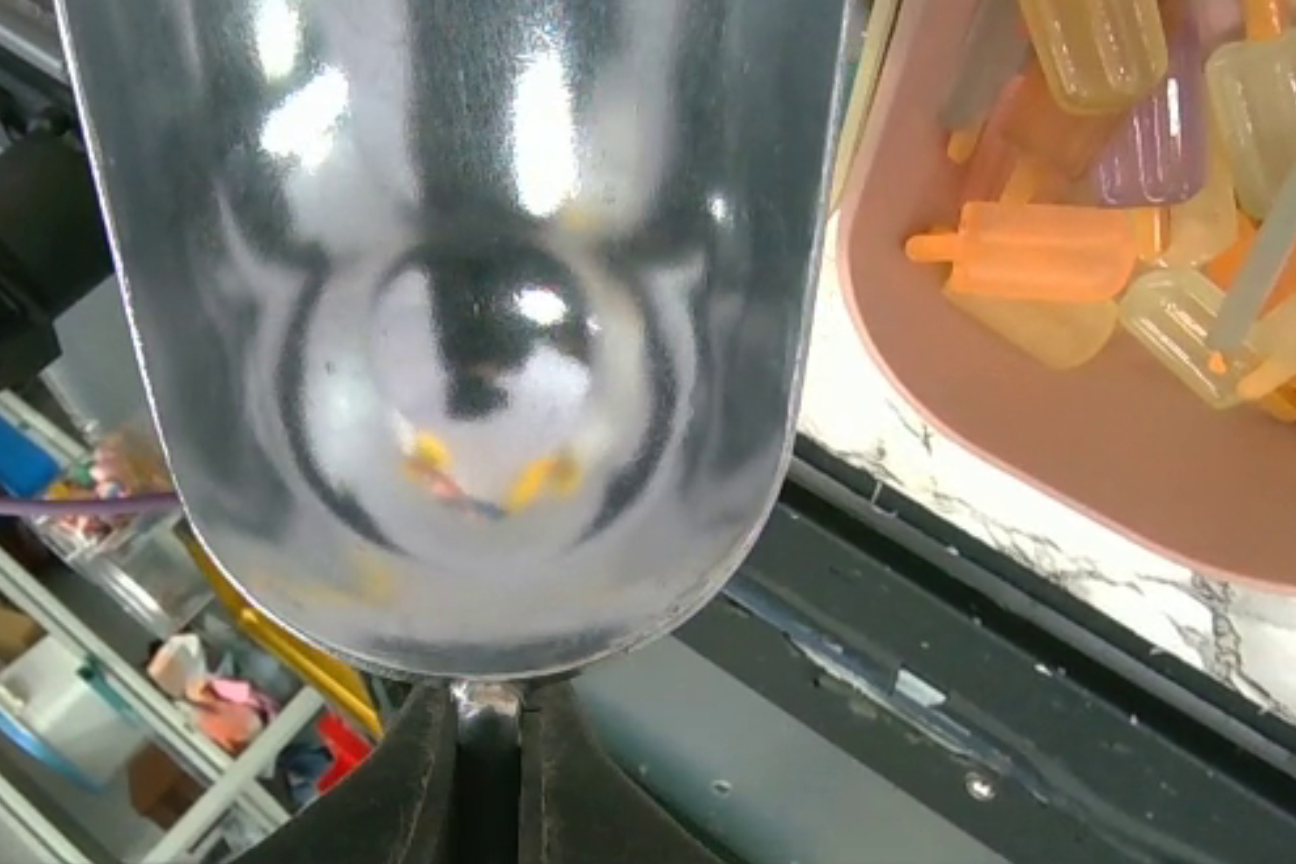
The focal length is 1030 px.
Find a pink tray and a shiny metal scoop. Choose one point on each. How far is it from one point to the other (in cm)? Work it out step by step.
Pink tray: pixel (1263, 504), depth ≈ 16.3 cm
Shiny metal scoop: pixel (467, 184), depth ≈ 10.4 cm
Offset in the image plane ≈ 12.6 cm
Depth offset = 16.3 - 10.4 = 5.9 cm
Total distance = √(offset in the image plane² + depth offset²) = √(12.6² + 5.9²) = 13.9 cm
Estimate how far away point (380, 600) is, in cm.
11.3
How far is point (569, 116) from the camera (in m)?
0.10
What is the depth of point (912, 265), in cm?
17.1
